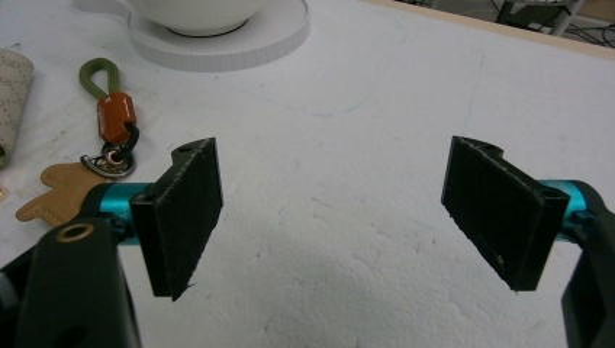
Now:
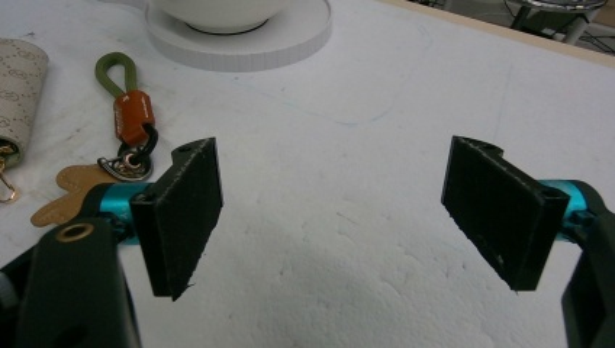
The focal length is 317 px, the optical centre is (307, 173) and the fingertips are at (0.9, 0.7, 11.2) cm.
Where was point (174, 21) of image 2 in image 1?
[156, 26]
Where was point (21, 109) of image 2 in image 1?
[6, 114]
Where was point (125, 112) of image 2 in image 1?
[107, 113]
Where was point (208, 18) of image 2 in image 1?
[188, 21]
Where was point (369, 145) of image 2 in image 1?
[344, 134]
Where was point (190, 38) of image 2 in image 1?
[172, 42]
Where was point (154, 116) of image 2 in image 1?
[135, 115]
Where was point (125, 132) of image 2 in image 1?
[107, 131]
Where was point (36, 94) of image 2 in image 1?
[22, 100]
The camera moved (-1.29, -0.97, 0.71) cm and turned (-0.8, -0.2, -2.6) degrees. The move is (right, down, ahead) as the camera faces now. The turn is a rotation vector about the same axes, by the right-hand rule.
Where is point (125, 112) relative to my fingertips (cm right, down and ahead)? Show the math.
Match in image 1: (107, 113)
Lens distortion: small
Without the rotation = (107, 113) rotated by (0.8, 0.2, 2.6) degrees = (111, 100)
Disparity in x = 111 - 125 = -14 px
Pixels from centre = 111 - 307 = -196 px
Depth = (focal length · move right - pixels from centre · move ahead) / disparity = (317 · (-1.29) - (-196) · 0.71) / (-14) = (-408.93 - (-139.16)) / (-14) = -269.77 / (-14) = 19.3 cm
Right of the camera = (x - centre x) · depth / focal length = (125 - 307) · 19.3 / 317 = -11.1 cm
Down from the camera = (y - centre y) · depth / focal length = (112 - 173) · 19.3 / 317 = -3.7 cm
From the fingertips = (right, down, depth) - fingertips = (-11.1, -3.7, 19.3) - (0.9, 0.7, 11.2) = (-12.0, -4.4, 8.1) cm
Would the fingertips close on that exact spot? no
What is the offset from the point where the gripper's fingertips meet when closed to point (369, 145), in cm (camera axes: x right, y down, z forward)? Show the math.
Match in image 1: (344, 134)
Lens distortion: small
Without the rotation = (344, 134) rotated by (0.8, 0.2, 2.6) degrees = (347, 131)
Disparity in x = 347 - 369 = -22 px
Pixels from centre = 347 - 307 = 40 px
Depth = (focal length · move right - pixels from centre · move ahead) / disparity = (317 · (-1.29) - 40 · 0.71) / (-22) = (-408.93 - 28.4) / (-22) = -437.33 / (-22) = 19.9 cm
Right of the camera = (x - centre x) · depth / focal length = (369 - 307) · 19.9 / 317 = 3.9 cm
Down from the camera = (y - centre y) · depth / focal length = (145 - 173) · 19.9 / 317 = -1.8 cm
From the fingertips = (right, down, depth) - fingertips = (3.9, -1.8, 19.9) - (0.9, 0.7, 11.2) = (3.0, -2.5, 8.7) cm
Would the fingertips close on that exact spot? no
